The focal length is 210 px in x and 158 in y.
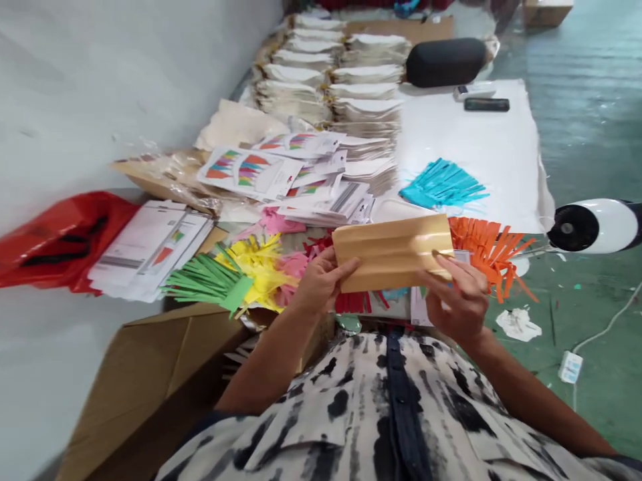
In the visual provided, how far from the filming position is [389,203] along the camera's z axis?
605 mm

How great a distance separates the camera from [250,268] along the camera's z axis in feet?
2.030

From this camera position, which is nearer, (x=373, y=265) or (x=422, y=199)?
(x=373, y=265)

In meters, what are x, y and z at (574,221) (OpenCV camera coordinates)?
(0.876, -0.091, 0.576)

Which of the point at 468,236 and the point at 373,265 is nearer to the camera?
the point at 373,265

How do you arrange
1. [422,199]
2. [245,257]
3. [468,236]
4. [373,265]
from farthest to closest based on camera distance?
[245,257] > [422,199] > [468,236] > [373,265]

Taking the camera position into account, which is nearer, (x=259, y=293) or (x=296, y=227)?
(x=259, y=293)

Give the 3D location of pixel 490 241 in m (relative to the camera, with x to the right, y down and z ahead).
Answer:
(0.492, 0.002, 0.531)

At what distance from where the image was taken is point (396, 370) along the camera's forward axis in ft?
0.983

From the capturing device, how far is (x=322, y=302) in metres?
0.301

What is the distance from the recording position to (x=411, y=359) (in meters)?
0.348

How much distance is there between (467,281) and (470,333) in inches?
3.89

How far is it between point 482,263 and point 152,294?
36.76 inches

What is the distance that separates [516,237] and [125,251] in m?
1.121

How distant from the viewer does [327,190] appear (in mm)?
543

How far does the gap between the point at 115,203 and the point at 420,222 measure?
899 mm

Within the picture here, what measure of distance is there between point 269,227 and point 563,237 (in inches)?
41.75

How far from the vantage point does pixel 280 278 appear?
60.9 centimetres

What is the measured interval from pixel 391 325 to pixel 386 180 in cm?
56.6

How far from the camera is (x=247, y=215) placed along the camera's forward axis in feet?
2.459

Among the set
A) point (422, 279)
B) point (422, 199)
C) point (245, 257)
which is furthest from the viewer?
point (245, 257)

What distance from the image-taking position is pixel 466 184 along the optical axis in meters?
0.603

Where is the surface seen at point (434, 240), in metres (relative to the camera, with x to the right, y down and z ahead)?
(0.161, -0.001, 0.275)
